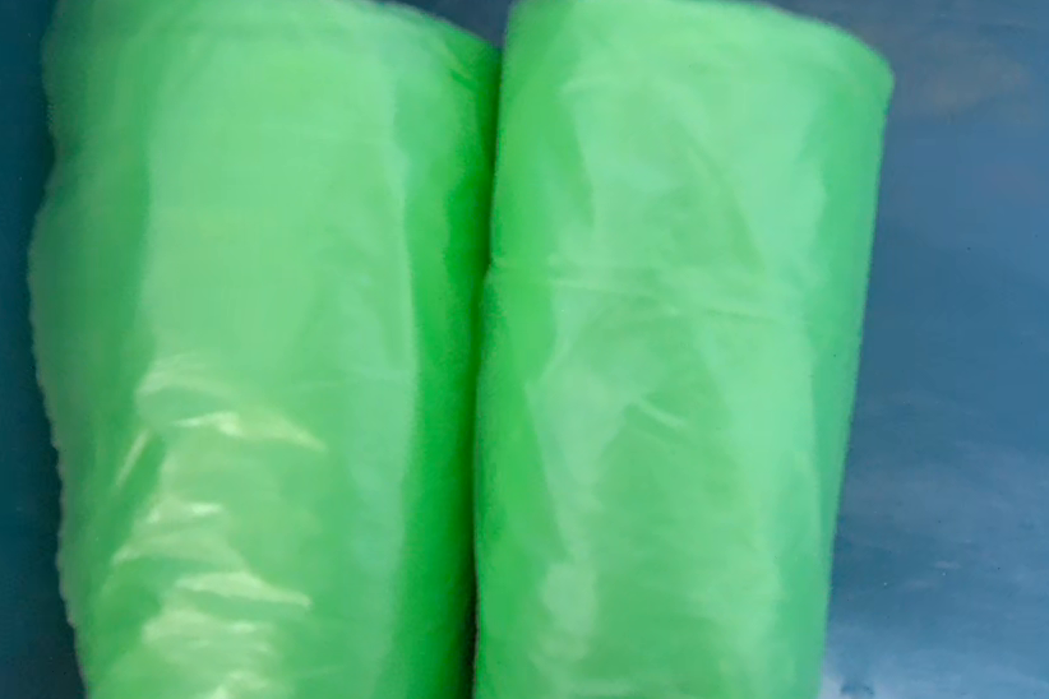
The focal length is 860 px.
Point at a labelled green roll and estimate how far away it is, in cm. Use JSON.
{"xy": [692, 115], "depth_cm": 7.5}
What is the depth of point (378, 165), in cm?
8.0
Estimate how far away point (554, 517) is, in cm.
7.8
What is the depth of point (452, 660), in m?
0.089
